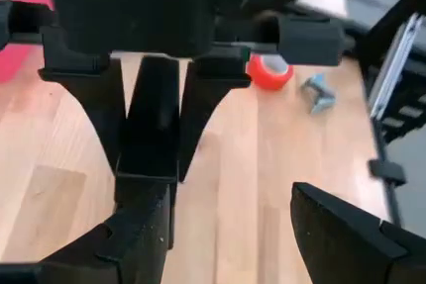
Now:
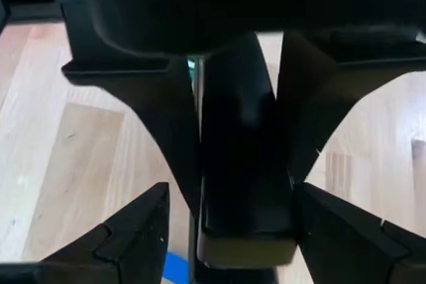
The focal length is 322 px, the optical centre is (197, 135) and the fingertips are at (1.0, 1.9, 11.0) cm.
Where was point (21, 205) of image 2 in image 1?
out of view
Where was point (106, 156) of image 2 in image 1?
[69, 212]
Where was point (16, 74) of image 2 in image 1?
out of view
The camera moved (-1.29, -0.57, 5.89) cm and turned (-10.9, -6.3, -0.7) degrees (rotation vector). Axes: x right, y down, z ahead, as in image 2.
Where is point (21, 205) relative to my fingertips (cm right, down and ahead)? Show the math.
In image 1: out of view, so can't triangulate
Estimated depth ≈ 23.3 cm
Right of the camera ≈ -12.9 cm
Down from the camera ≈ 5.1 cm
Offset = (right, down, depth) − fingertips = (-12.9, 5.1, 23.3) − (1.0, 1.9, 11.0) = (-13.9, 3.2, 12.3) cm
Between the fingers? no
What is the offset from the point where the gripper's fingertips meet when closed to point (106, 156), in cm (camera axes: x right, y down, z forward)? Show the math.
In image 1: (69, 212)
Lens distortion: small
Corrected for the turn = (69, 212) rotated by (10.9, 6.3, 0.7) degrees = (111, 146)
Shift in y = 146 − 156 = -10 px
Pixels from centre = 146 − 135 = 11 px
Depth = (focal length × move down − pixels from centre × move ahead) ÷ shift = (322 × (-0.57) − 11 × 5.89) ÷ (-10) = (-183.54 − 64.79) ÷ (-10) = -248.33 ÷ (-10) = 24.8 cm
Right of the camera = (x − centre x) × depth ÷ focal length = (106 − 197) × 24.8 ÷ 322 = -7.0 cm
Down from the camera = (y − centre y) × depth ÷ focal length = (156 − 135) × 24.8 ÷ 322 = 1.6 cm
Offset = (right, down, depth) − fingertips = (-7.0, 1.6, 24.8) − (1.0, 1.9, 11.0) = (-8.0, -0.3, 13.8) cm
Between the fingers? no
